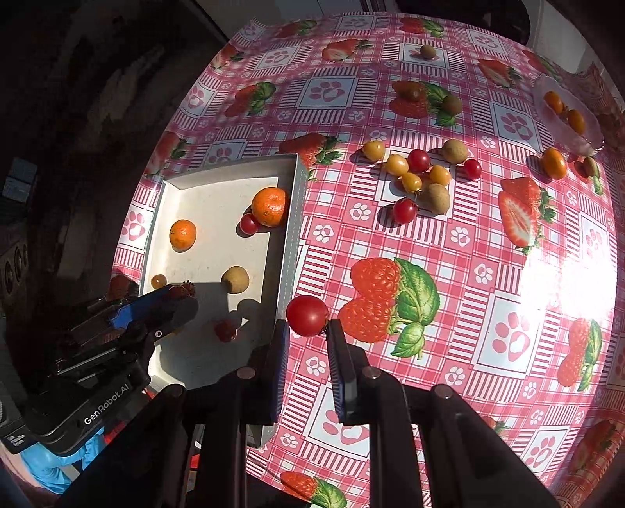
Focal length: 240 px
| est. distance the spot at (420, 94) to the tray at (218, 203) | 281 millimeters |
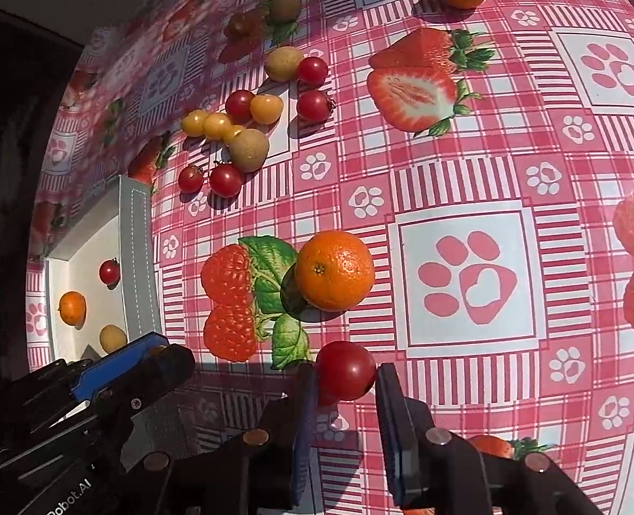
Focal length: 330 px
| est. distance the big orange at (335, 269) to the spot at (529, 345) | 100 millimeters |
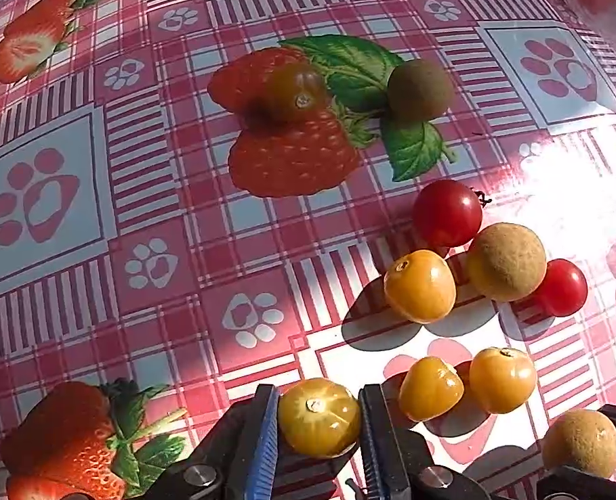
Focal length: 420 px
| est. distance the larger longan at (506, 261) to the red cherry tomato at (448, 212) | 24 millimeters |
